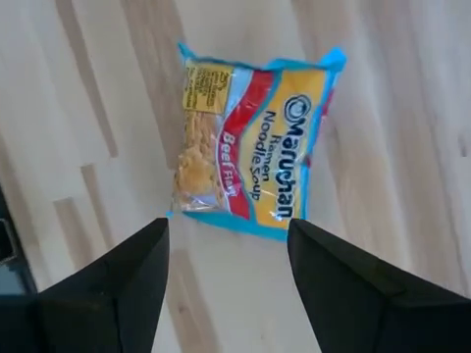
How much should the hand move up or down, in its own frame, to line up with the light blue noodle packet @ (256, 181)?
Go 29 mm down.

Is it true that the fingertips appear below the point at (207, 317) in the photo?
No.

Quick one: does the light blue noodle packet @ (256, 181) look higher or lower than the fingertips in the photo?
The light blue noodle packet @ (256, 181) is higher in the photo.

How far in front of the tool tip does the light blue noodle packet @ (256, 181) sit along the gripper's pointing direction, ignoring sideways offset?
Close to 123 mm.

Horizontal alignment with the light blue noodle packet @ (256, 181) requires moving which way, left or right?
Confirmed: right.

